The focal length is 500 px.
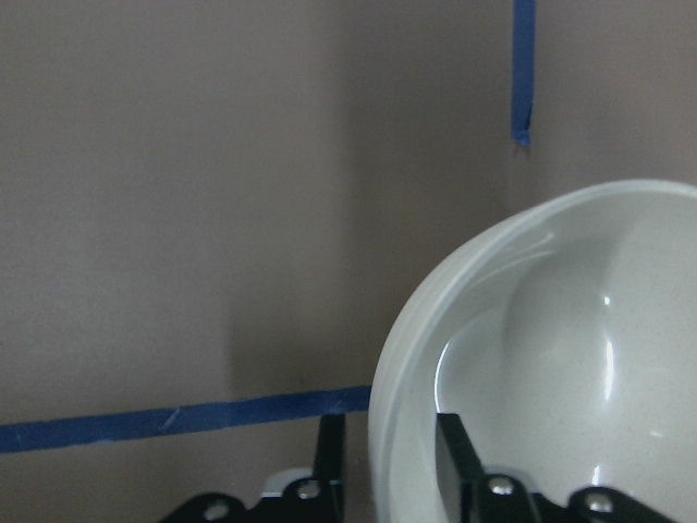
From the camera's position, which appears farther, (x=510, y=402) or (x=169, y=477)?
(x=510, y=402)

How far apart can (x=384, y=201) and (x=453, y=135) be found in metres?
0.038

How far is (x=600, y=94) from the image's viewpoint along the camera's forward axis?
210 mm

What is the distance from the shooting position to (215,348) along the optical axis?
0.595 ft

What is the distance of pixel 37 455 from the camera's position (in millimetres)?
171

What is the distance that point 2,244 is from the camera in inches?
6.41

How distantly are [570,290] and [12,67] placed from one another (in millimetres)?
214

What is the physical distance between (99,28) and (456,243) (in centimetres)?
14.6

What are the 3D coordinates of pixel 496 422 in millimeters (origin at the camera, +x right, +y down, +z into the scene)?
(59, 65, 208)

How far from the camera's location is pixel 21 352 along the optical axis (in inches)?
6.57

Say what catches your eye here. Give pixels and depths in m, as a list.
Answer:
- bowl (566,349): 0.209 m

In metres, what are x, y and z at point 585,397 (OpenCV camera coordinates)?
(0.097, 0.056, 0.210)

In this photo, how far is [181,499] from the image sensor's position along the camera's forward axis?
7.21 inches

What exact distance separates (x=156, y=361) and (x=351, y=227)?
0.277 feet

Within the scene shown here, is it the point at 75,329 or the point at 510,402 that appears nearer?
the point at 75,329

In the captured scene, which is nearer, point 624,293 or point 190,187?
point 190,187

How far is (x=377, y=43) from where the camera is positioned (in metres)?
0.186

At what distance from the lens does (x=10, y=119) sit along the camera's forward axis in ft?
0.526
